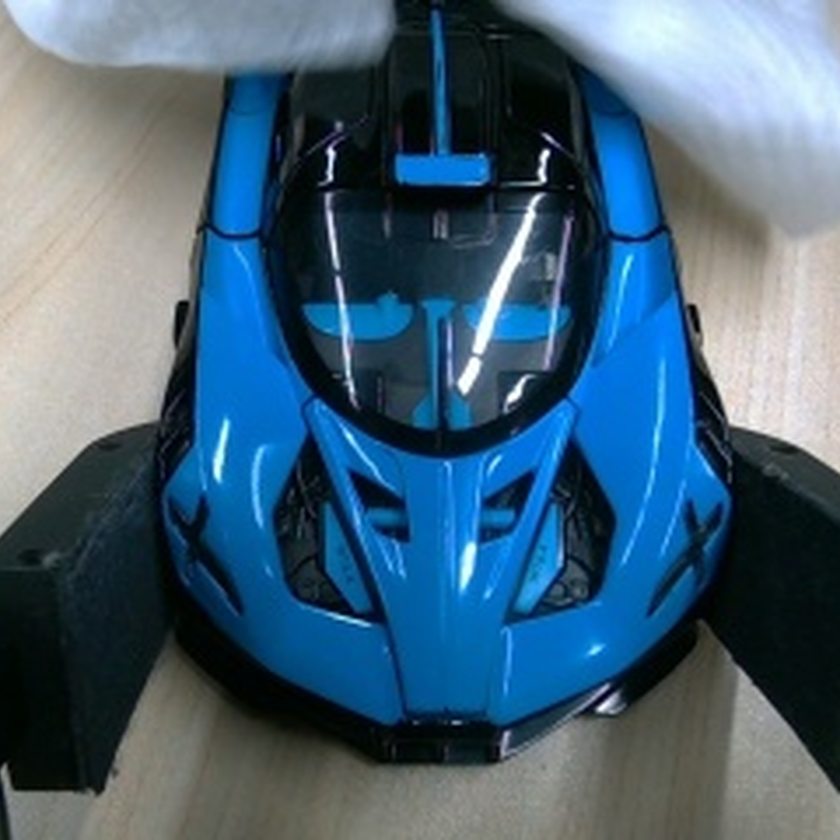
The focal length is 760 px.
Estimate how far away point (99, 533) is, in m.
0.070
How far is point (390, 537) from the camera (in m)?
0.075
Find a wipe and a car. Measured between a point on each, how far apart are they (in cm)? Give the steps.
Wipe: pixel (726, 68), depth ≈ 9.5 cm
Car: pixel (446, 460), depth ≈ 7.7 cm
Gap across the image ≈ 6.1 cm
Depth gap = 9.5 - 7.7 = 1.8 cm
Straight-line distance = √(gap across the image² + depth gap²) = √(6.1² + 1.8²) = 6.4 cm
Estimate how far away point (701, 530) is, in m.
0.078
